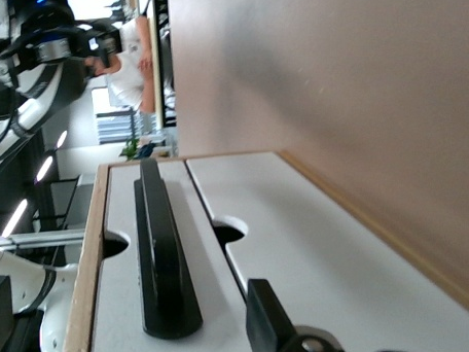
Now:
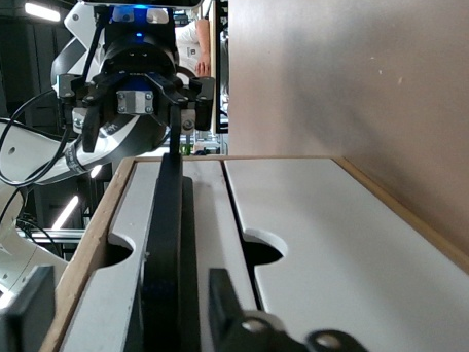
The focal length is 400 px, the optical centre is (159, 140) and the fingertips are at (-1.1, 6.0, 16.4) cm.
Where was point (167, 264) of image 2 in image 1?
[170, 246]
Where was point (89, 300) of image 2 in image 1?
[106, 282]
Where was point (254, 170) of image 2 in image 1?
[212, 167]
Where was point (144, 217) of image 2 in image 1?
[131, 215]
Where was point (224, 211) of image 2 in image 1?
[194, 203]
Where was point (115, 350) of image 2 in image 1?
[137, 313]
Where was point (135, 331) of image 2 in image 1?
[150, 297]
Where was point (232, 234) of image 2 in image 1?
[204, 221]
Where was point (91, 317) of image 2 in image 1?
[111, 293]
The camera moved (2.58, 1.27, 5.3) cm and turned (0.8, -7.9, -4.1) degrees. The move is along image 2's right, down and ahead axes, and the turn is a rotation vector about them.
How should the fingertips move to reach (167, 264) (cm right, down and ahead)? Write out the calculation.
Same point in image 1: (170, 246)
Lens distortion: small
Without the rotation = (170, 246) rotated by (-0.8, 7.9, 4.1) degrees = (218, 256)
Shift in x = 218 - 167 = 51 px
Pixels from centre = 218 - 159 = 59 px
Depth = (focal length * move right - pixels from centre * move ahead) / shift = (400 * 2.58 - 59 * 5.3) / 51 = (1032 - 312.7) / 51 = 719.3 / 51 = 14.1 cm
Right of the camera = (x - centre x) * depth / focal length = (167 - 159) * 14.1 / 400 = 0.3 cm
Down from the camera = (y - centre y) * depth / focal length = (264 - 140) * 14.1 / 400 = 4.4 cm
Offset = (right, down, depth) - fingertips = (0.3, 4.4, 14.1) - (-1.1, 6.0, 16.4) = (1.4, -1.6, -2.3) cm
Is that point where the fingertips would close? no
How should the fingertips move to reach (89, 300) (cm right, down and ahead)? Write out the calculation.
Same point in image 1: (106, 282)
Lens distortion: small
Without the rotation = (106, 282) rotated by (-0.8, 7.9, 4.1) degrees = (151, 285)
Shift in x = 151 - 89 = 62 px
Pixels from centre = 151 - 159 = -8 px
Depth = (focal length * move right - pixels from centre * move ahead) / shift = (400 * 2.58 - (-8) * 5.3) / 62 = (1032 - (-42.4)) / 62 = 1074.4 / 62 = 17.3 cm
Right of the camera = (x - centre x) * depth / focal length = (89 - 159) * 17.3 / 400 = -3.0 cm
Down from the camera = (y - centre y) * depth / focal length = (300 - 140) * 17.3 / 400 = 6.9 cm
Offset = (right, down, depth) - fingertips = (-3.0, 6.9, 17.3) - (-1.1, 6.0, 16.4) = (-1.9, 0.9, 0.9) cm
Is that point where the fingertips would close? maybe
